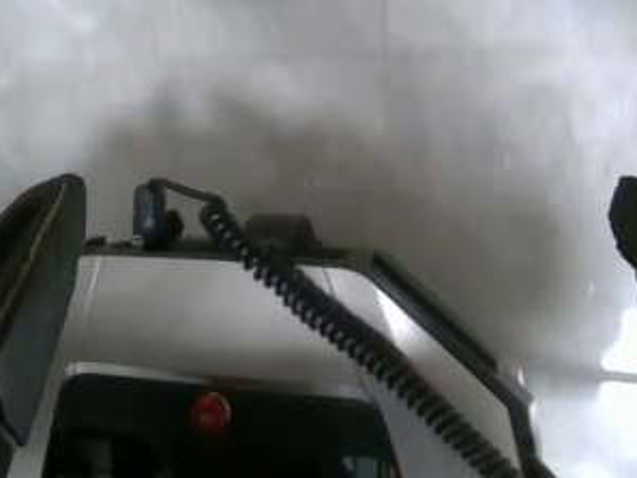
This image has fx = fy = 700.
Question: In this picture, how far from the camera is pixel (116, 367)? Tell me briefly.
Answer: Depth: 50.5 centimetres.

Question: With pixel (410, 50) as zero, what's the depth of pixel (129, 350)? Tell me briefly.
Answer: My estimate is -18.4 centimetres.

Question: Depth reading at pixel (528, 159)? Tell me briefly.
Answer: Estimated at 67.5 centimetres.

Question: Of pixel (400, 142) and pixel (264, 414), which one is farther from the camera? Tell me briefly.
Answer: Pixel (400, 142) is farther.

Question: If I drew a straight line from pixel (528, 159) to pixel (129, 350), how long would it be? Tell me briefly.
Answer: Approximately 41.0 centimetres.

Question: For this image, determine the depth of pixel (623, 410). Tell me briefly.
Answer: Approximately 70.5 centimetres.

